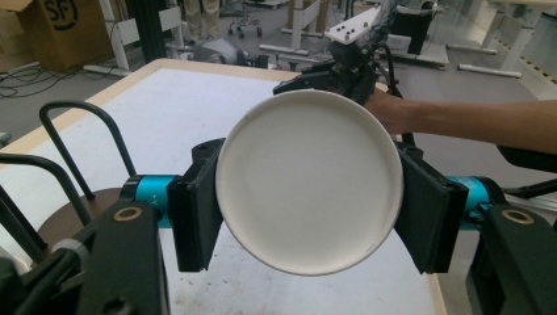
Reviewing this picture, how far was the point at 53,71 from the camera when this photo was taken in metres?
2.124

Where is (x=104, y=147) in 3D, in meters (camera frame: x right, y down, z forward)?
(-0.245, -0.014, 0.398)

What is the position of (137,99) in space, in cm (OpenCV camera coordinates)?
(-25.9, -10.7, 51.9)

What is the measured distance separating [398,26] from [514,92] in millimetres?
1127

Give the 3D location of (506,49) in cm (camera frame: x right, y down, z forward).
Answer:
(252.1, -120.0, 313.0)

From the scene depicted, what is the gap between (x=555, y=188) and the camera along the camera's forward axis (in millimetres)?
1107

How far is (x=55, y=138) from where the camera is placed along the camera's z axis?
251mm

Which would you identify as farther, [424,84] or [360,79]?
[424,84]

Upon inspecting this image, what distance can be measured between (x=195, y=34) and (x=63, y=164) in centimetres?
281.4

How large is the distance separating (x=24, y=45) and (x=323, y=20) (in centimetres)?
270.4

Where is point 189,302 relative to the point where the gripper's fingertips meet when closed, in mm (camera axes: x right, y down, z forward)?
(-83, 113, 121)

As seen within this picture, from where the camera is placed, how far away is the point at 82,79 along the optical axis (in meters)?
2.041

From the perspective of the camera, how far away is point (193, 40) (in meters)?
2.844

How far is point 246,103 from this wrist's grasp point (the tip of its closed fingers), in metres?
0.434

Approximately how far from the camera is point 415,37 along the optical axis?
2.702m

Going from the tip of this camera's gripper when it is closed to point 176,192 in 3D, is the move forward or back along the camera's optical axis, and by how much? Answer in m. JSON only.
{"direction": "back", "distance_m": 0.042}

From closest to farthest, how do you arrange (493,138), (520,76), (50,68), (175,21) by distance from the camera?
(493,138), (50,68), (175,21), (520,76)

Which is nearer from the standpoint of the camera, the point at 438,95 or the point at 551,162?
the point at 551,162

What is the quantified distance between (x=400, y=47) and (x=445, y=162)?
5.655ft

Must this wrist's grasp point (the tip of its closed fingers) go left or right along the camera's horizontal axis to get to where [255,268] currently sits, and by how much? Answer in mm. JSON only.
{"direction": "left", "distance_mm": 31}

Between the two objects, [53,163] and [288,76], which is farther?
[288,76]

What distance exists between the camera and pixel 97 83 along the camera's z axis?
2002 millimetres

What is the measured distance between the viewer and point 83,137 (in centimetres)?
41.6

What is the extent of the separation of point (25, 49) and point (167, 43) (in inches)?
40.16

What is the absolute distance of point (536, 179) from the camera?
136.4 centimetres

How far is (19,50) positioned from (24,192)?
2.549 meters

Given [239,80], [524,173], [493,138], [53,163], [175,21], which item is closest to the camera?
[53,163]
